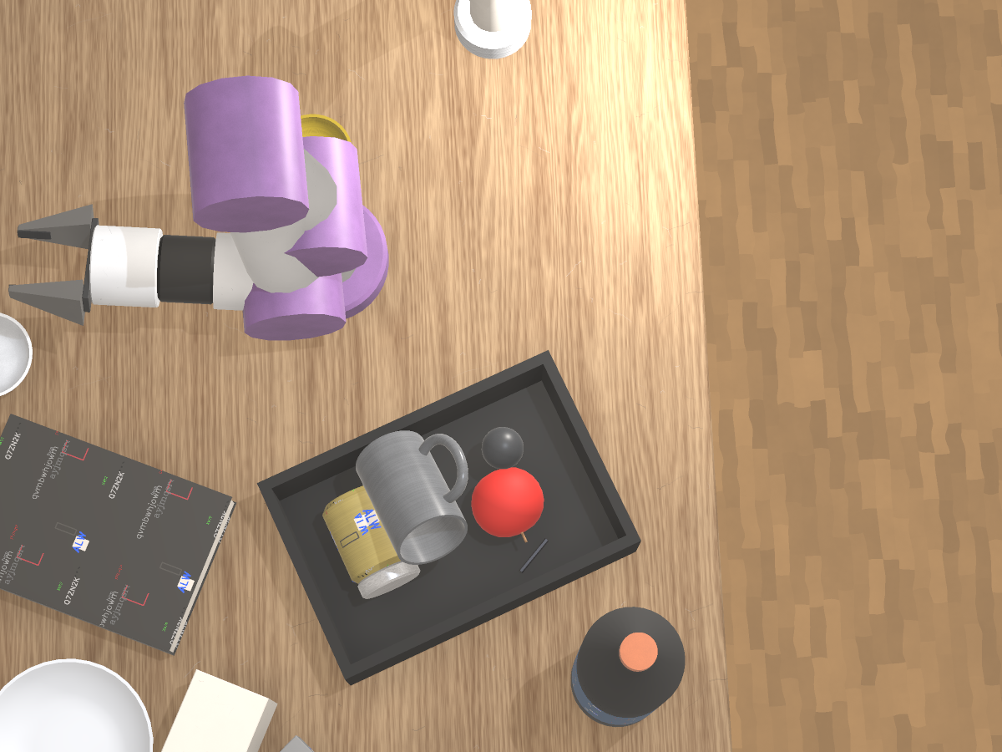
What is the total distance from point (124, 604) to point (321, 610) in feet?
0.630

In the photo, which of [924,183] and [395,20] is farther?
[924,183]

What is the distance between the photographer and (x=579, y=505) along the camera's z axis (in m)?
1.962

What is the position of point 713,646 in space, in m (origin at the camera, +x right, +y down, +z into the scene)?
(0.202, 0.257, 1.935)

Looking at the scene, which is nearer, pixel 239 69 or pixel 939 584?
pixel 239 69

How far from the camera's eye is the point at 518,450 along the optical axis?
1904mm

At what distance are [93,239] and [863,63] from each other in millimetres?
1390

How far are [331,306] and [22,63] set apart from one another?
1.475 feet

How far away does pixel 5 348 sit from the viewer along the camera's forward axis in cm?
199.4

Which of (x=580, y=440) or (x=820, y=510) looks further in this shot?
(x=820, y=510)

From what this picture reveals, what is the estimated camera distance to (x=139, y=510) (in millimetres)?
1929

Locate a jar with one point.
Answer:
[366,545]

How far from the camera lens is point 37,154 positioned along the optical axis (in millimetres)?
2042

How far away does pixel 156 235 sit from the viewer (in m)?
1.888

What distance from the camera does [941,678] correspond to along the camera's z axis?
8.873ft

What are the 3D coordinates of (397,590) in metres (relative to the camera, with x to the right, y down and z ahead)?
(-0.099, 0.204, 1.943)

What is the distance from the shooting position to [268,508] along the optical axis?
1.888m

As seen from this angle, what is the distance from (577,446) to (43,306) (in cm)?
51.7
